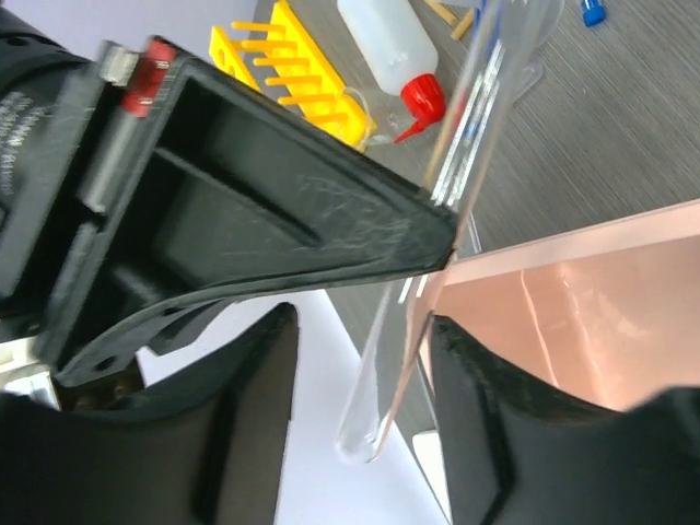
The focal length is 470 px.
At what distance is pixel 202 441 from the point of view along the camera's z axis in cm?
6.6

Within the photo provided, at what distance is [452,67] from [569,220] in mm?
170

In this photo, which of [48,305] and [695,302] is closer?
[48,305]

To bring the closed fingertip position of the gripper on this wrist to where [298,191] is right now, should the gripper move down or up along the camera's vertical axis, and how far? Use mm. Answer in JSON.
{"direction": "up", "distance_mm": 37}

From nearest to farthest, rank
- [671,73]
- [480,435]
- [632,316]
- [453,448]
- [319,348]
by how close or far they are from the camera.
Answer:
[480,435]
[453,448]
[671,73]
[632,316]
[319,348]

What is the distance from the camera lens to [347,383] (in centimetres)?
68.9

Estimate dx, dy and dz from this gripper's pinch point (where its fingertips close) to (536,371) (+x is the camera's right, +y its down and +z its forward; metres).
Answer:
(0.138, 0.064, 0.202)

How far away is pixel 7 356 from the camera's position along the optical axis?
160mm

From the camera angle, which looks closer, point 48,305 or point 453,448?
point 453,448

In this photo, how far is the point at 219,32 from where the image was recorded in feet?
1.933

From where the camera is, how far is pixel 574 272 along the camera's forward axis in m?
0.360

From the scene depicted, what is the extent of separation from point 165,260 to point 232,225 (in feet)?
0.083

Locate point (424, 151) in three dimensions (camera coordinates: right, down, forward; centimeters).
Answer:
(7.5, -11.1, 46.9)

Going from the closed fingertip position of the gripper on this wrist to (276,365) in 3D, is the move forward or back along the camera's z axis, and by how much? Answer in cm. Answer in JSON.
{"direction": "back", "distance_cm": 3.5}

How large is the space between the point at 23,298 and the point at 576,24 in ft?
1.158

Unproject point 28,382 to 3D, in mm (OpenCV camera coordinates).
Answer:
(-111, 42, 168)

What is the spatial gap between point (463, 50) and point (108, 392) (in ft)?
1.200

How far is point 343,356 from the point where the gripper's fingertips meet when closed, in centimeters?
57.1

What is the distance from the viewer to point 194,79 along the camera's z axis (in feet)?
0.388

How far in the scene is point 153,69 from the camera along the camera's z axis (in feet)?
0.396

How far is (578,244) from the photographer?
0.667 feet

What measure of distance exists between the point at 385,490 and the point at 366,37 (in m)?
0.552

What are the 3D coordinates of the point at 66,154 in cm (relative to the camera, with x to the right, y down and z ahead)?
(-7.3, -2.8, 12.5)

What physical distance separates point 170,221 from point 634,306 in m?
0.322

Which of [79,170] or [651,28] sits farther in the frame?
[651,28]

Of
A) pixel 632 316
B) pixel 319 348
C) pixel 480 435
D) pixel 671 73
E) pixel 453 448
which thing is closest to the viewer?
pixel 480 435

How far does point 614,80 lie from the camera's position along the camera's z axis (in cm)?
30.7
